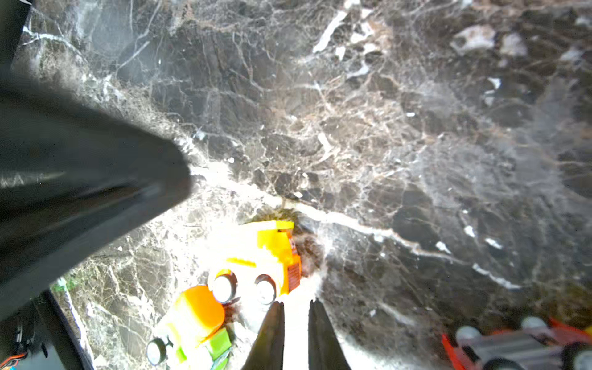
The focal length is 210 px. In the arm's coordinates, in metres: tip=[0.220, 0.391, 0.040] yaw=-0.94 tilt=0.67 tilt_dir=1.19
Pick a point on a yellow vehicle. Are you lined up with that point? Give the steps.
Yellow vehicle: pixel (265, 252)
Going straight down, the gripper lands at: (312, 288)
Error right in the picture ≈ -0.015 m
Error up in the picture ≈ 0.022 m
Picture right, in the arm's axes = (cos(yaw), sin(yaw)) = (cos(-0.94), sin(-0.94)) = (0.590, -0.808)
Picture up, in the arm's axes = (-sin(yaw), cos(yaw)) = (0.808, 0.590)
Move = error right × picture right + error up × picture up = -0.015 × (0.590, -0.808) + 0.022 × (0.808, 0.590) = (0.009, 0.025) m
New position = tip + move = (0.220, 0.391) + (0.009, 0.025) = (0.229, 0.416) m
Length of the move = √(0.009² + 0.025²) = 0.027 m
Lined up (within 0.02 m)? 0.027 ≥ 0.02, so no
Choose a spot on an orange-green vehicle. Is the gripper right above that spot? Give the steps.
Orange-green vehicle: pixel (195, 317)
Going straight down, the gripper lands at: (312, 288)
Error right in the picture ≈ -0.065 m
Error up in the picture ≈ -0.017 m
Picture right, in the arm's axes = (cos(yaw), sin(yaw)) = (cos(-0.94), sin(-0.94)) = (0.590, -0.808)
Picture up, in the arm's axes = (-sin(yaw), cos(yaw)) = (0.808, 0.590)
Move = error right × picture right + error up × picture up = -0.065 × (0.590, -0.808) + (-0.017) × (0.808, 0.590) = (-0.052, 0.042) m
New position = tip + move = (0.220, 0.391) + (-0.052, 0.042) = (0.168, 0.433) m
Length of the move = √((-0.052)² + 0.042²) = 0.067 m
Lined up (within 0.02 m)? 0.067 ≥ 0.02, so no
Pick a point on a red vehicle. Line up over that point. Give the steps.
Red vehicle: pixel (512, 349)
Going straight down, the gripper lands at: (312, 288)
Error right in the picture ≈ 0.080 m
Error up in the picture ≈ -0.004 m
Picture right, in the arm's axes = (cos(yaw), sin(yaw)) = (cos(-0.94), sin(-0.94)) = (0.590, -0.808)
Picture up, in the arm's axes = (-sin(yaw), cos(yaw)) = (0.808, 0.590)
Move = error right × picture right + error up × picture up = 0.080 × (0.590, -0.808) + (-0.004) × (0.808, 0.590) = (0.044, -0.067) m
New position = tip + move = (0.220, 0.391) + (0.044, -0.067) = (0.264, 0.324) m
Length of the move = √(0.044² + (-0.067)²) = 0.080 m
Lined up before the move (within 0.02 m)? 0.080 ≥ 0.02, so no
